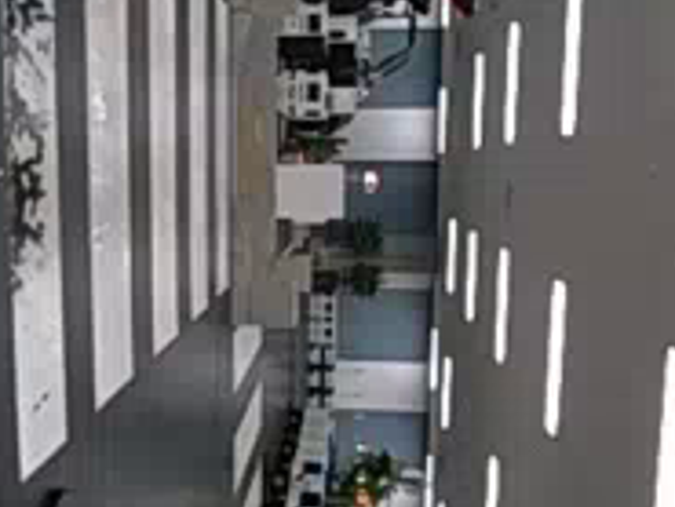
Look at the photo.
depth to point (23,406):
2.4 m
lens-to-point (23,158) distance:
2.4 m
viewer distance to point (636,410):
4.7 m
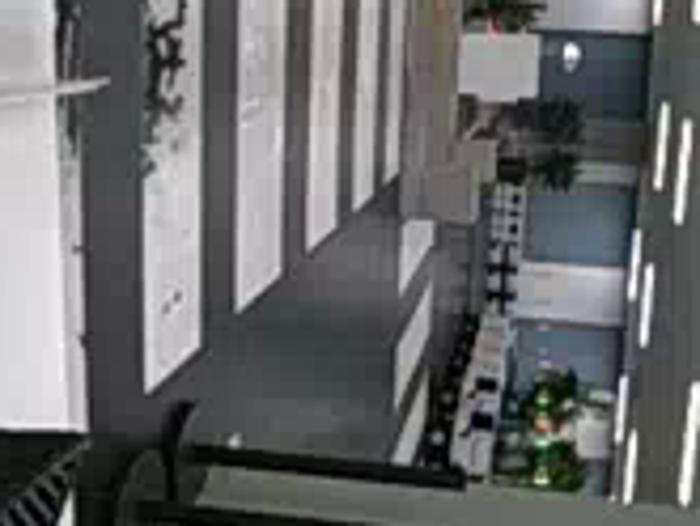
depth to point (184,10):
2.6 m
lens-to-point (14,91) distance:
0.5 m
viewer distance to point (422,426):
9.1 m
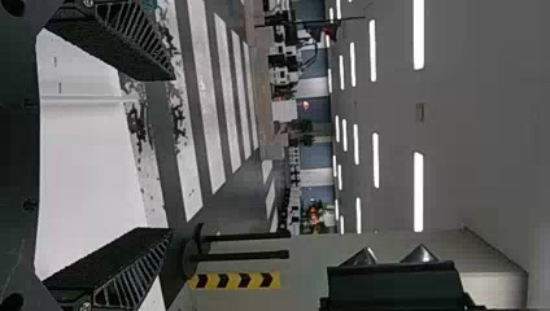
depth to point (311,49):
12.8 m
lens-to-point (187,148) distance:
2.6 m
viewer distance to point (385,197):
5.7 m
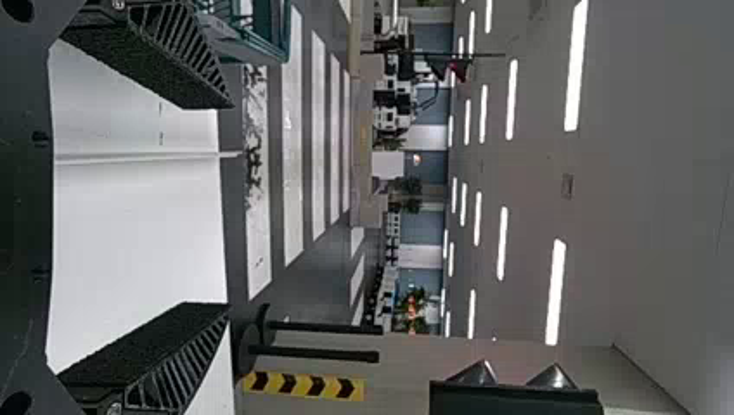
depth to point (592,310):
3.3 m
lens-to-point (700,163) distance:
2.1 m
viewer distance to point (148,123):
0.4 m
